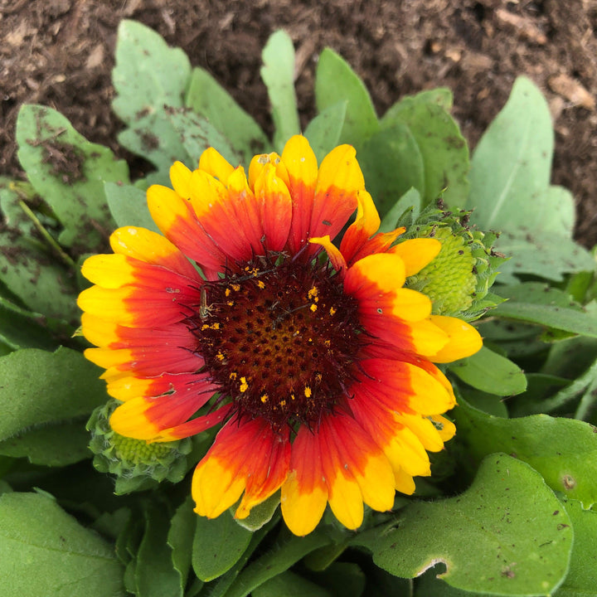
> Quick one: is the green flower bud @ [456, 265] under 1cm wide? True or false?
false
> Grasp planning: width of the dark red flower center @ [279, 338] in cm?
About 3.2cm across.
> How far from the green stem @ [46, 235] is the orange petal @ [304, 485] in cm?
Around 9.1cm, point to point.
